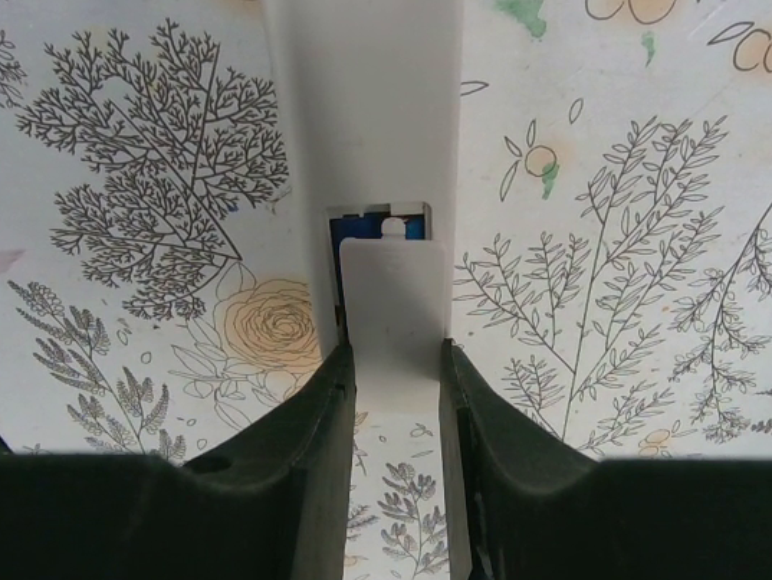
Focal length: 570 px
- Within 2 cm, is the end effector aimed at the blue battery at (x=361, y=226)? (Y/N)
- N.
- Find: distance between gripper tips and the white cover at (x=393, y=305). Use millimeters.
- 18 mm.
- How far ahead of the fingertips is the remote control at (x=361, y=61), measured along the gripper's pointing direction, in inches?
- 0.6 in.
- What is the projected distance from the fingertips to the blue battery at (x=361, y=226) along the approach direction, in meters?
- 0.008 m.
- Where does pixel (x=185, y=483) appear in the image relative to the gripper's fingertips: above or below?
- Below.
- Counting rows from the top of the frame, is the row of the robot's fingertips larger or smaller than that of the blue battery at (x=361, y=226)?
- Larger.
